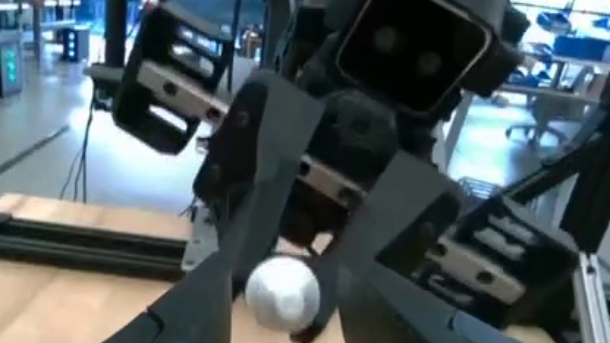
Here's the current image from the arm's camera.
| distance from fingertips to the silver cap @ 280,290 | 0.6 cm. |
